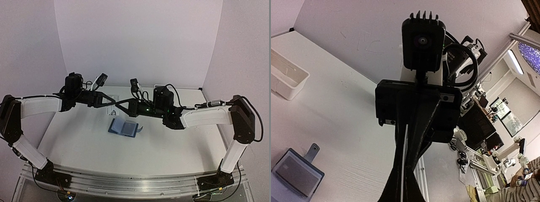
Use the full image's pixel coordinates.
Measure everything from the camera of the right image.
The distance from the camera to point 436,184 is 47 centimeters.
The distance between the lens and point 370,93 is 65 centimeters.
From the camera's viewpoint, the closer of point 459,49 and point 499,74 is point 459,49.
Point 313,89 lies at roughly 43 centimeters from the camera.
